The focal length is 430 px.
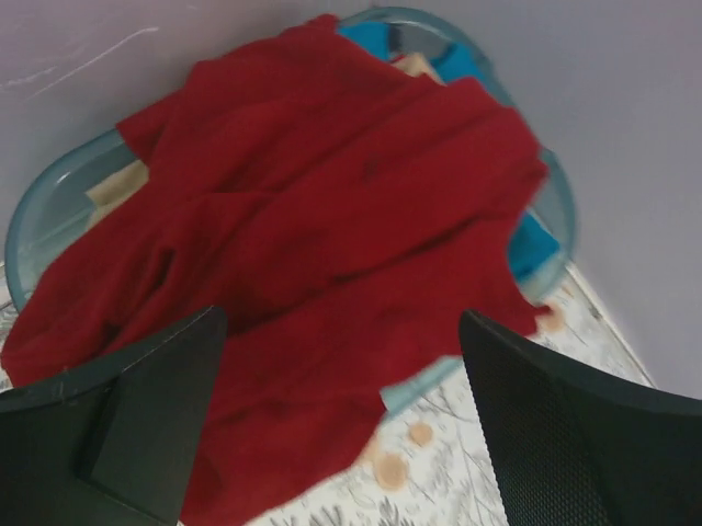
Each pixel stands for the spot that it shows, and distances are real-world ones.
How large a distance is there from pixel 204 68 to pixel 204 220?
0.423ft

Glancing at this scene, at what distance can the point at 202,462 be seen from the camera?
0.749 ft

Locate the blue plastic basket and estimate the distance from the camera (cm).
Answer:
(44, 219), 26.0 cm

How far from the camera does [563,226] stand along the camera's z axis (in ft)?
1.04

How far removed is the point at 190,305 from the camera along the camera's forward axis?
213 millimetres

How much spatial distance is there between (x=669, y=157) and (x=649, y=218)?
0.06 m

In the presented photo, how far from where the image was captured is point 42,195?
0.848ft

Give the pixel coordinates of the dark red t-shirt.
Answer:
(329, 241)

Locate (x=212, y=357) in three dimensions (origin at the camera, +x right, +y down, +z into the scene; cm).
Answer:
(-4.2, 2.9, 13.8)

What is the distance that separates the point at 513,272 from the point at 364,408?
149 millimetres

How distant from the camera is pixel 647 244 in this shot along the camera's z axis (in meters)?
0.33

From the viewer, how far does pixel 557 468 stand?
0.08m

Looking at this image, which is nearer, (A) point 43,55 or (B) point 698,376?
(A) point 43,55

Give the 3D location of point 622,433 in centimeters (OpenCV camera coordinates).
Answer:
(4.1, 2.4, 6.2)

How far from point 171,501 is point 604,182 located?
35.4 centimetres

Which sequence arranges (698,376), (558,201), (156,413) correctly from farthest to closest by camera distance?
1. (698,376)
2. (558,201)
3. (156,413)

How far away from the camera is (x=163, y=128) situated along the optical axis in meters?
0.27

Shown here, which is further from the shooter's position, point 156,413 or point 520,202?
point 520,202

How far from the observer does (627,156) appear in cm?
30.1
